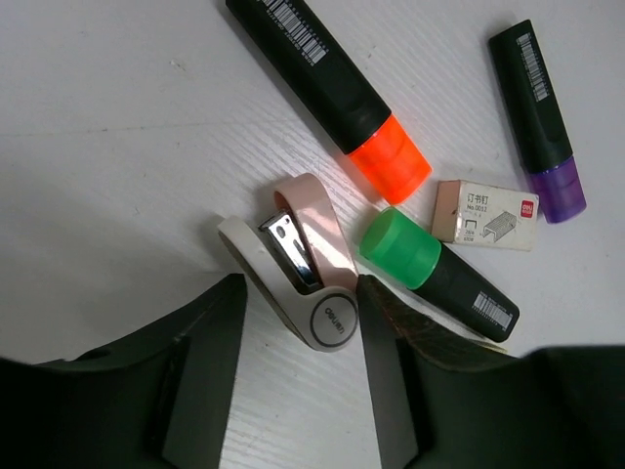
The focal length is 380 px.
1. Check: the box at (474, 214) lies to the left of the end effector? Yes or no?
No
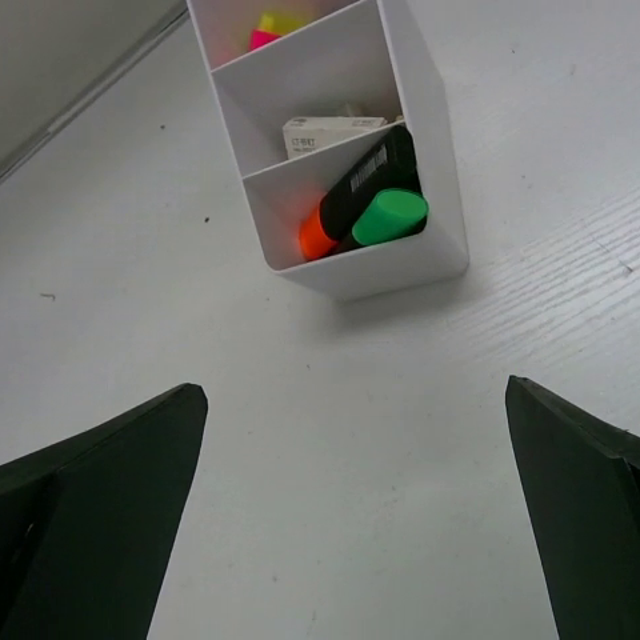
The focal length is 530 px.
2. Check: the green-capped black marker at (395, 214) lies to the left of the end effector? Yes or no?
No
